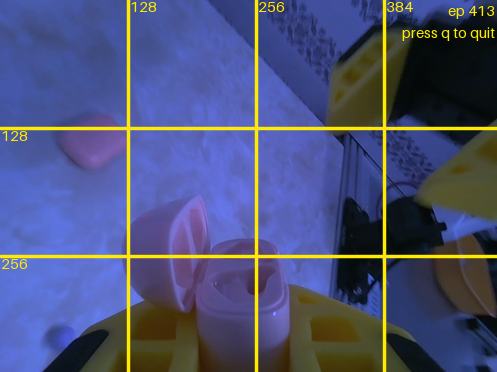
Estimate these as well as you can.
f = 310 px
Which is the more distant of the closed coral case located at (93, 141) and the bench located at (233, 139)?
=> the bench
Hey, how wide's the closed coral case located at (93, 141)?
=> roughly 0.056 metres
